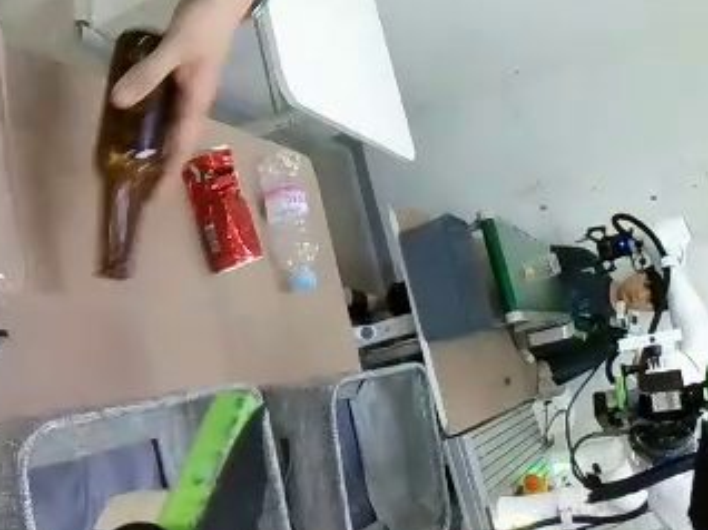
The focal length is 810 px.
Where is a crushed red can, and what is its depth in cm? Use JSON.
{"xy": [210, 183], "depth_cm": 81.0}
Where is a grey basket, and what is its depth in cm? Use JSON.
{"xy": [368, 495], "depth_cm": 98.1}
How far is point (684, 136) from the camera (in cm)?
363.8
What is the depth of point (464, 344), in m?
2.208
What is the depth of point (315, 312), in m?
1.030
